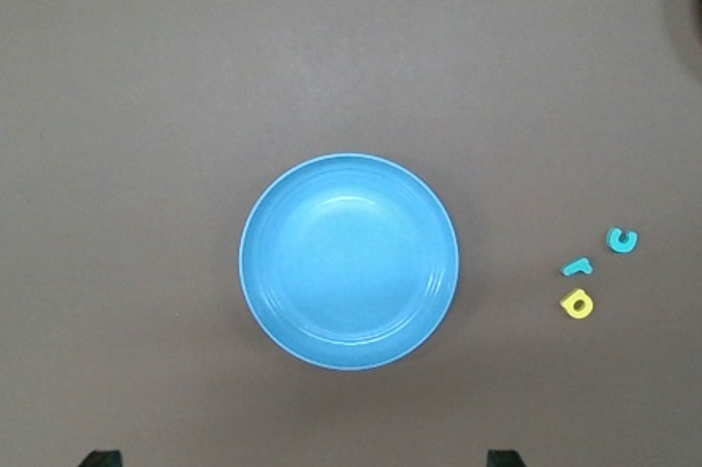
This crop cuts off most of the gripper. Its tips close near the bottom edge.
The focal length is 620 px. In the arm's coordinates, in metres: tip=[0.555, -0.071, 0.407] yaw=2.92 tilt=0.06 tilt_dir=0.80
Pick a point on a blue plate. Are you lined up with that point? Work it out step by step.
Blue plate: at (349, 263)
Where the gripper would land: (348, 238)
Offset right in the picture ~ 0.001 m
Offset up in the picture ~ -0.023 m
Picture right, in the arm's axes = (cos(yaw), sin(yaw)) = (cos(2.92), sin(2.92)) = (-0.976, 0.220)
Picture up, in the arm's axes = (-sin(yaw), cos(yaw)) = (-0.220, -0.976)
Move = offset right * picture right + offset up * picture up = 0.001 * (-0.976, 0.220) + (-0.023) * (-0.220, -0.976) = (0.004, 0.023) m
Target = tip + move = (0.555, -0.071) + (0.004, 0.023) = (0.559, -0.048) m
Distance to move = sqrt(0.004**2 + 0.023**2) = 0.023 m
Lined up (within 0.02 m)? 0.023 >= 0.02, so no
